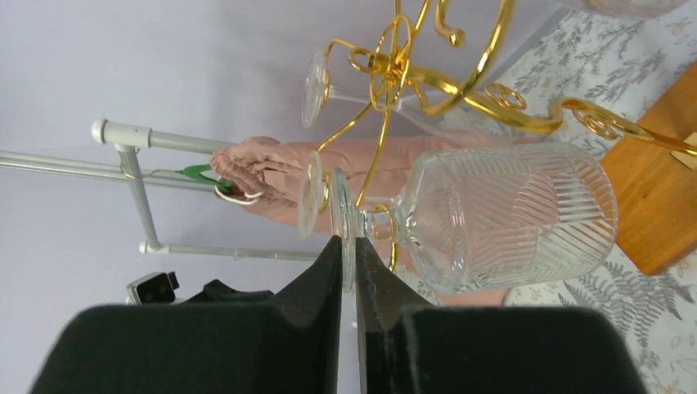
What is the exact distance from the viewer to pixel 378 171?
39.9 cm

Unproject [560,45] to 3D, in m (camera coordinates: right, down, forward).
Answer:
(0.286, -0.213, 0.481)

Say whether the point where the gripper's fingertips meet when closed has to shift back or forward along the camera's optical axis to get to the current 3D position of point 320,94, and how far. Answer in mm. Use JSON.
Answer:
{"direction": "forward", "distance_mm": 156}

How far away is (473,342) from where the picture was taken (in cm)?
3.2

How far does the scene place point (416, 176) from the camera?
6.34 inches

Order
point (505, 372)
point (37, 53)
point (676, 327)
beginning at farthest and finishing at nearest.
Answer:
1. point (37, 53)
2. point (676, 327)
3. point (505, 372)

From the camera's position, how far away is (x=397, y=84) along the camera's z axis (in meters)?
0.22

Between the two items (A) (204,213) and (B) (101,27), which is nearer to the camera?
(B) (101,27)

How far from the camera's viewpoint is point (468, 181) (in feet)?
0.48

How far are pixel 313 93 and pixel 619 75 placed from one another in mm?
353

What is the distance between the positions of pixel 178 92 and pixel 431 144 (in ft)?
1.60

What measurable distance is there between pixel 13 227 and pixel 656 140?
1.12 metres

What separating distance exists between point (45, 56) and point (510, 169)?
2.380ft

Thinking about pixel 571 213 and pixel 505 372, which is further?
pixel 571 213

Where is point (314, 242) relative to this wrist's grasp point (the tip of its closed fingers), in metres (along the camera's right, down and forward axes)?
(-0.106, 0.101, 0.874)

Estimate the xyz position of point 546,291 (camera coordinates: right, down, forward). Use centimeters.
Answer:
(25.2, 11.8, 45.7)

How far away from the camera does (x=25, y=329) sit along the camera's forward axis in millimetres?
728

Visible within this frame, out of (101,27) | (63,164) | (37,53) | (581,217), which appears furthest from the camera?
(63,164)

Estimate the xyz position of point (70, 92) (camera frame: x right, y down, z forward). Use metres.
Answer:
(-0.512, -0.198, 0.639)

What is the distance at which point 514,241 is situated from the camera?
14.1cm

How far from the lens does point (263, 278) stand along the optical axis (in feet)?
3.07

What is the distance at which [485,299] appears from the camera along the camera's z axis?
522 mm

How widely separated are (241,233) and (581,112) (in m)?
0.85

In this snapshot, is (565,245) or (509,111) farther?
(509,111)

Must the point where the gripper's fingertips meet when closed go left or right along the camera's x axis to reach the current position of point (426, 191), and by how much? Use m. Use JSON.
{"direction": "right", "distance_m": 0.033}

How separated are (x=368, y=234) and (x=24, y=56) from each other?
71.4 centimetres

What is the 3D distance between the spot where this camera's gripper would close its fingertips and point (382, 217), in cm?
1.9
